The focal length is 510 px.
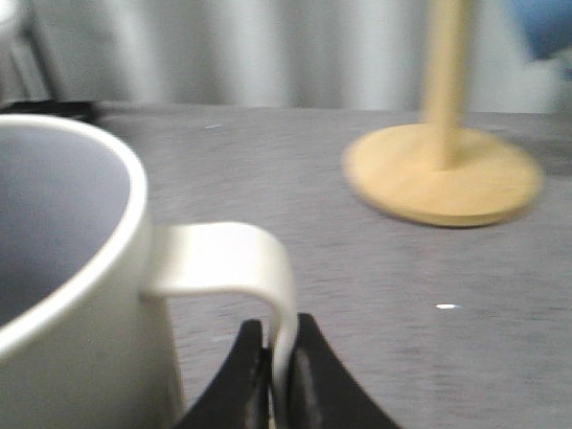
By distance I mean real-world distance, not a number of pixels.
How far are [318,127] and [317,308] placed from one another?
236mm

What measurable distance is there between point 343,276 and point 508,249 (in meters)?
0.102

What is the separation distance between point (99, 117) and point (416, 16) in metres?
0.313

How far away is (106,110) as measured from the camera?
1.739 feet

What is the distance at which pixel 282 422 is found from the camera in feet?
0.343

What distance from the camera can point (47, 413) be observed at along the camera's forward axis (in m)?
0.069

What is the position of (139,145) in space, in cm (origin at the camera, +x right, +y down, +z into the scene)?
(-13.0, -6.1, 45.6)

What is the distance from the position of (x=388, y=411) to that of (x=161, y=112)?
38.8cm

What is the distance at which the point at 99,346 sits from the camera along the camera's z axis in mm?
74

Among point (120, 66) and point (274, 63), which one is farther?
point (120, 66)

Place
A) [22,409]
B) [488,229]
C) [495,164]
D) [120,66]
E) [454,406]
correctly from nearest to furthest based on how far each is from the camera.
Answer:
[22,409] → [454,406] → [488,229] → [495,164] → [120,66]

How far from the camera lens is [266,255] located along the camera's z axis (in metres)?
0.093

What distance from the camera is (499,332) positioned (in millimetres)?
261

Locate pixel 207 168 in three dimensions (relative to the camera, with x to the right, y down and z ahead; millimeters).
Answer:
(-64, -37, 415)

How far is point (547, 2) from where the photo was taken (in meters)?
0.280

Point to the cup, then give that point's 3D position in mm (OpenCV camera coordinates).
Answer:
[43,321], at (-30, 13, 63)

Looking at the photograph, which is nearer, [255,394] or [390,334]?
[255,394]

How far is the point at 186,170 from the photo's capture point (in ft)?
1.361
